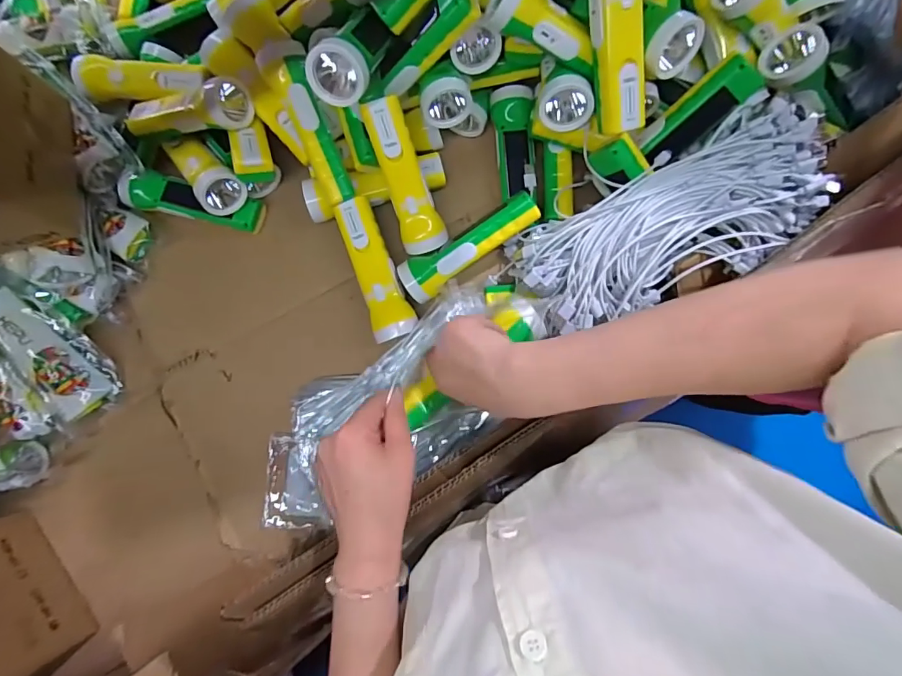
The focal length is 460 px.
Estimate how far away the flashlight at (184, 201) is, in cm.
55.6
